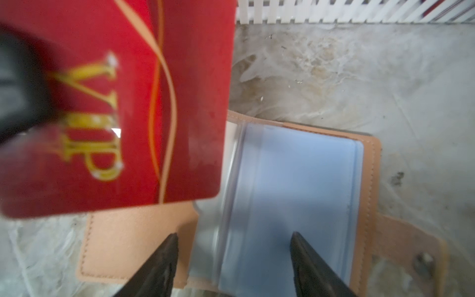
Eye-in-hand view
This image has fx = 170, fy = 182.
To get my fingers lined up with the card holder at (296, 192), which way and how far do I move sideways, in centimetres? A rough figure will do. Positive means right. 4
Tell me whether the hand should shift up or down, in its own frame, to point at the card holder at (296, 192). up
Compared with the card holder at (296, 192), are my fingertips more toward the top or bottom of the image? bottom
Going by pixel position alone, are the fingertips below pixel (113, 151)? yes
